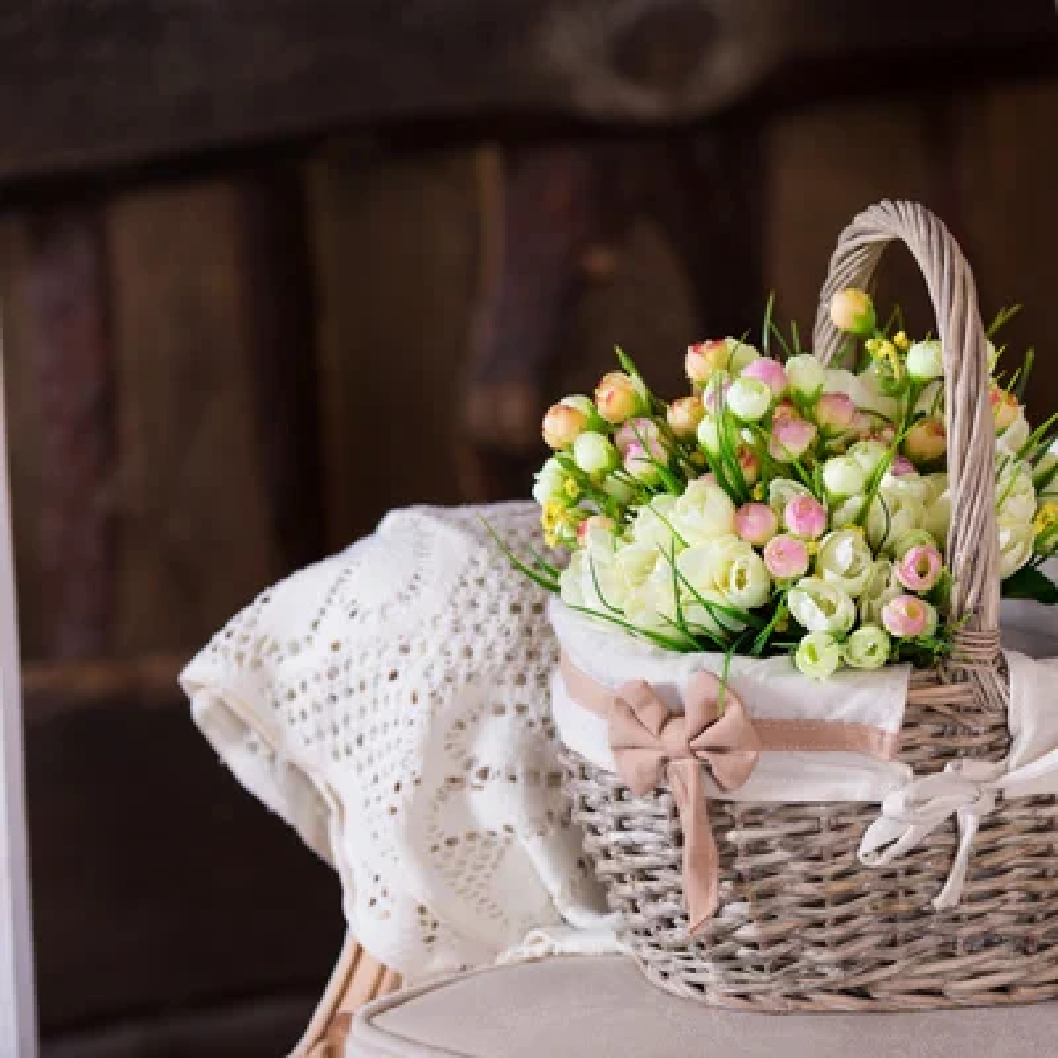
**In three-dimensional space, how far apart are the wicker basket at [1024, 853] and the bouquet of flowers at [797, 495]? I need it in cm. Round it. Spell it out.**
twenty centimetres

